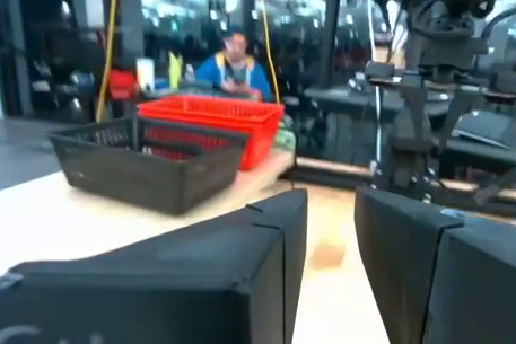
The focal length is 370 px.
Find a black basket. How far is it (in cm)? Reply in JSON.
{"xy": [155, 164], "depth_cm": 28.2}
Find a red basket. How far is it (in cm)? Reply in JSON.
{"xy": [173, 111], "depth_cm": 43.0}
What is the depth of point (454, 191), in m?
0.800
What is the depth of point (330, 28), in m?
2.760
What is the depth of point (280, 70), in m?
3.150
